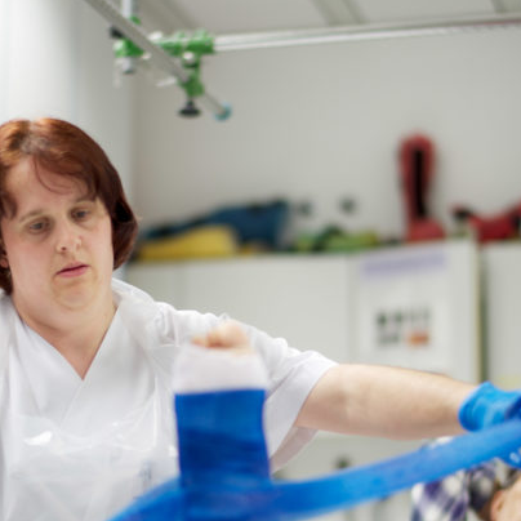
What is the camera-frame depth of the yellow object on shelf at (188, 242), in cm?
420.7
